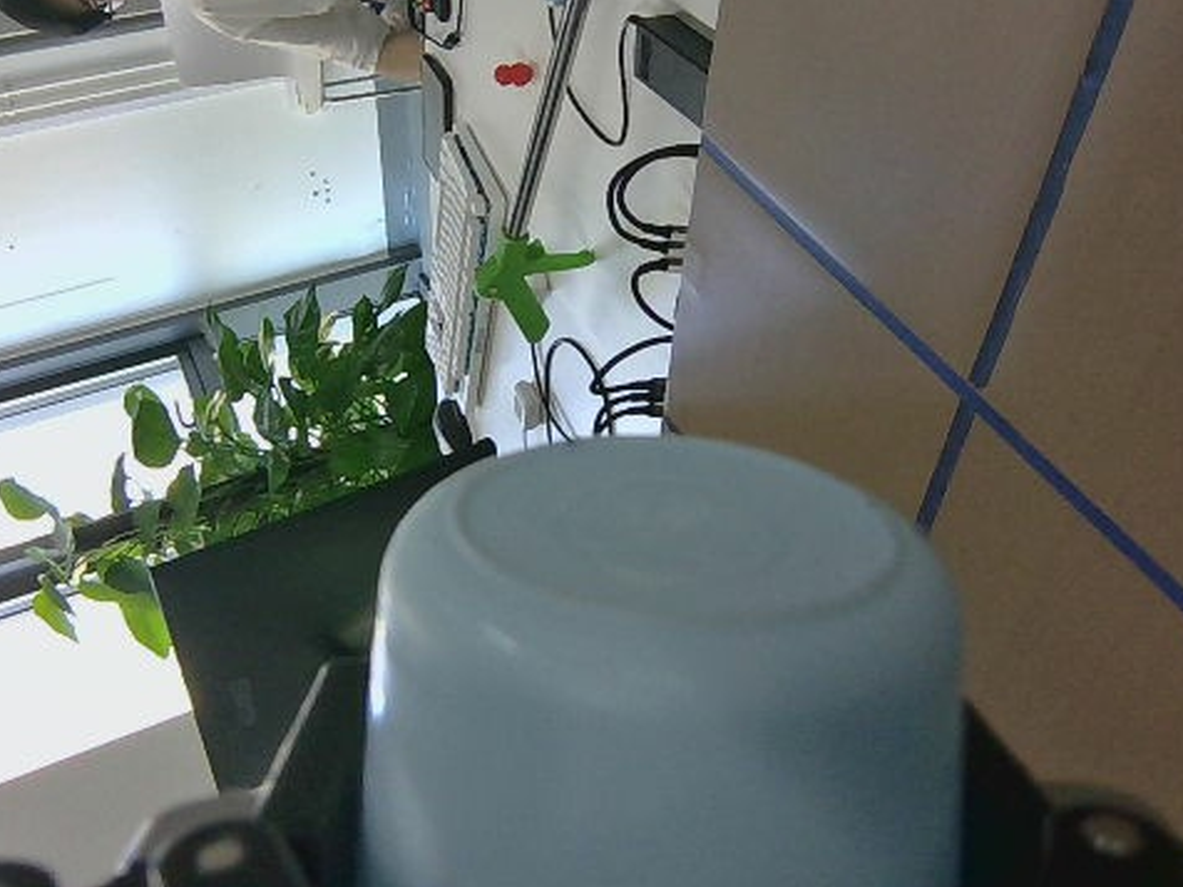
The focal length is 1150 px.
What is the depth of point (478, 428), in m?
1.58
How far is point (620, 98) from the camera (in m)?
0.94
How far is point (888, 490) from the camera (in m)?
0.62
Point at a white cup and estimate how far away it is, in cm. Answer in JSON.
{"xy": [667, 659], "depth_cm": 9.5}
